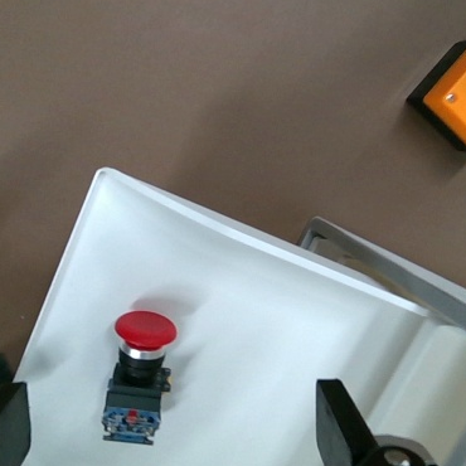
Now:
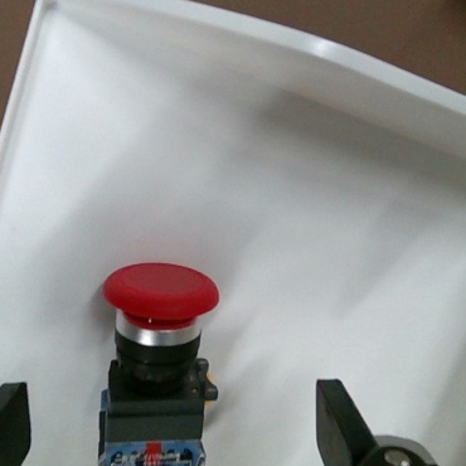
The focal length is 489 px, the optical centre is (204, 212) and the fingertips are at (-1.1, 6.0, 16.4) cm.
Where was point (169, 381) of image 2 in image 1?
[144, 378]
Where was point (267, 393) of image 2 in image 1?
[206, 393]
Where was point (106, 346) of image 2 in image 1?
[114, 355]
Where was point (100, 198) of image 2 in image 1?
[121, 277]
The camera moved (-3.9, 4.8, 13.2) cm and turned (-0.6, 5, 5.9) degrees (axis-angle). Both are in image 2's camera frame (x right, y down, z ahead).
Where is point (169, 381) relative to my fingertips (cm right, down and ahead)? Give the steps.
Same point in image 1: (144, 378)
Lens distortion: small
With the camera's turn undone = (144, 378) rotated by (0.6, -5, -5.9) degrees = (118, 382)
Parallax in x = 118 − 169 = -51 px
Pixels from centre = 118 − 204 = -86 px
Depth = (focal length × move right − pixels from centre × move ahead) / parallax = (489 × (-3.9) − (-86) × 13.2) / (-51) = (-1907.1 − (-1135.2)) / (-51) = -771.9 / (-51) = 15.1 cm
Right of the camera = (x − centre x) × depth / focal length = (169 − 204) × 15.1 / 489 = -1.1 cm
Down from the camera = (y − centre y) × depth / focal length = (381 − 212) × 15.1 / 489 = 5.2 cm
Offset = (right, down, depth) − fingertips = (-1.1, 5.2, 15.1) − (-1.1, 6.0, 16.4) = (0.0, -0.8, -1.3) cm
Is that point where the fingertips would close? yes
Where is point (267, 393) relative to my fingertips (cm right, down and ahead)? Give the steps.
Same point in image 1: (206, 393)
Lens distortion: small
With the camera's turn undone = (206, 393) rotated by (0.6, -5, -5.9) degrees = (182, 389)
Parallax in x = 182 − 267 = -85 px
Pixels from centre = 182 − 204 = -22 px
Depth = (focal length × move right − pixels from centre × move ahead) / parallax = (489 × (-3.9) − (-22) × 13.2) / (-85) = (-1907.1 − (-290.4)) / (-85) = -1616.7 / (-85) = 19.0 cm
Right of the camera = (x − centre x) × depth / focal length = (267 − 204) × 19.0 / 489 = 2.4 cm
Down from the camera = (y − centre y) × depth / focal length = (393 − 212) × 19.0 / 489 = 7.0 cm
Offset = (right, down, depth) − fingertips = (2.4, 7.0, 19.0) − (-1.1, 6.0, 16.4) = (3.5, 1.0, 2.6) cm
Is that point where the fingertips would close? no
